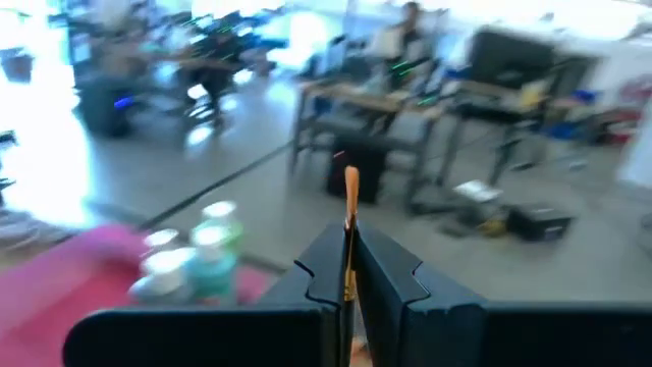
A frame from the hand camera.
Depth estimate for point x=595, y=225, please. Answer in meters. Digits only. 3.226
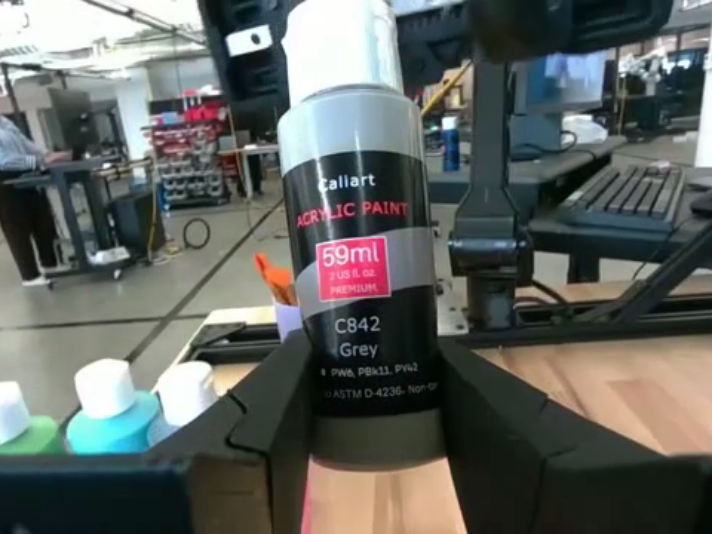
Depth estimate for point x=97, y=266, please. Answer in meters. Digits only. 3.778
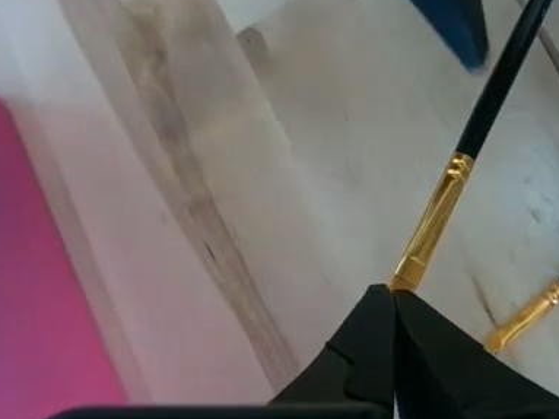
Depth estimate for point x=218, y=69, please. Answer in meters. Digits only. 0.178
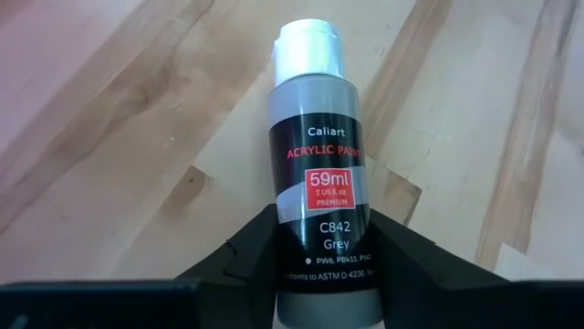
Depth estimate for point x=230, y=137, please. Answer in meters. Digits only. 0.117
